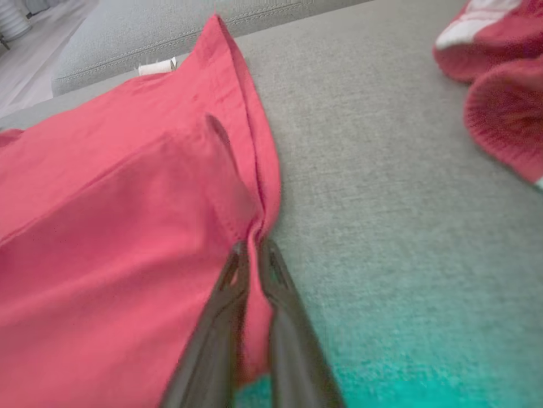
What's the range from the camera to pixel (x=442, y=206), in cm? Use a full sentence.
The estimated depth of pixel (x=442, y=206) from the camera is 10.3 cm.
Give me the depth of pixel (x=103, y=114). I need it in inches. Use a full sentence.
From where the picture was taken, pixel (x=103, y=114) is about 7.6 in away.
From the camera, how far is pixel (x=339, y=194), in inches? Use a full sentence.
Measured from the camera, pixel (x=339, y=194) is 4.4 in away.
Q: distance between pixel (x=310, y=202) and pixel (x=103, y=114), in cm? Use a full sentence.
From pixel (x=310, y=202) to pixel (x=103, y=114) it is 16.9 cm.
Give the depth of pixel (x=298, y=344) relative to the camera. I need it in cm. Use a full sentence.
Measured from the camera, pixel (x=298, y=344) is 6.1 cm away.
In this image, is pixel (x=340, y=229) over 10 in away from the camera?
No
